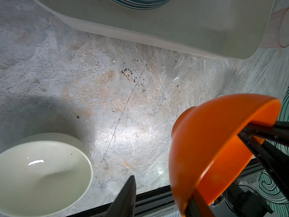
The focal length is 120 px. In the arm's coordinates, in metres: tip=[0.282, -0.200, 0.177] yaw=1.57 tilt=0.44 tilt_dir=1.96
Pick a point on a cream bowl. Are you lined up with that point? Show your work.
Cream bowl: at (37, 174)
Going straight down, the gripper lands at: (122, 114)
Error right in the image: about -0.149 m
Error up in the image: about -0.080 m
Image right, in the arm's axes = (cos(yaw), sin(yaw)) = (cos(1.57), sin(1.57)) = (0.001, 1.000)
Image up, in the arm's axes = (-sin(yaw), cos(yaw)) = (-1.000, 0.001)
Move = error right * image right + error up * image up = -0.149 * (0.001, 1.000) + (-0.080) * (-1.000, 0.001) = (0.080, -0.149) m
Goal = tip + move = (0.282, -0.200) + (0.080, -0.149) = (0.362, -0.349) m
Distance to move = sqrt(0.080^2 + (-0.149)^2) = 0.169 m
Lined up (within 0.02 m)? 0.169 >= 0.02, so no
